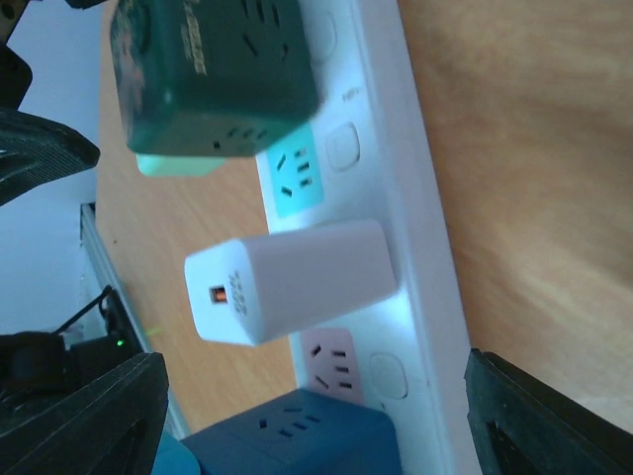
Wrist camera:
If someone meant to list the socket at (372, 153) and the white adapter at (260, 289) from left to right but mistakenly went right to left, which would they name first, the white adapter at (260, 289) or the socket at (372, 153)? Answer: the socket
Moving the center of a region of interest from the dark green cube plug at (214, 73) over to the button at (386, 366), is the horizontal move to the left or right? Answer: right
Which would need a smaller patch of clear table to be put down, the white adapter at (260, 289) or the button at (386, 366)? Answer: the button
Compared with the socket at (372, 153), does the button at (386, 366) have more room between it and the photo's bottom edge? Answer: no
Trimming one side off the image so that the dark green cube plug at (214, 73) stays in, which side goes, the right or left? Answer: right
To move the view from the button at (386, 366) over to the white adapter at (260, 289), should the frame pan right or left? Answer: left
